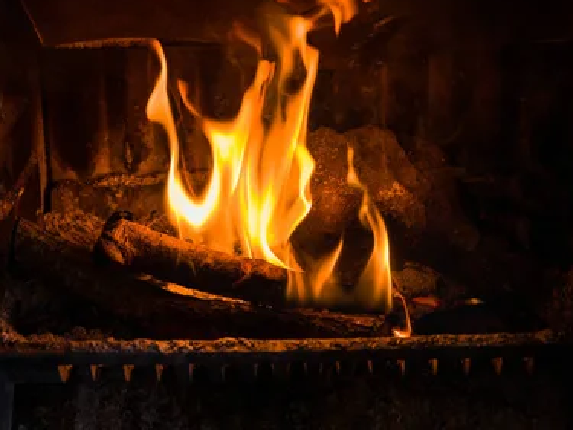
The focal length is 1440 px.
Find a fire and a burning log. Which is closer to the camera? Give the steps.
Fire: at (269, 164), depth ~ 101.3 cm
Burning log: at (156, 305), depth ~ 92.0 cm
Comparison: 92.0 < 101.3
Closer: burning log
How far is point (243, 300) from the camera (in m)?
0.93
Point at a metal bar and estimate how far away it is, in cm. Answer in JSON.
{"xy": [277, 346], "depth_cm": 85.5}
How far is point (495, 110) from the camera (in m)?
1.02
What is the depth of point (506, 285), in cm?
98.2
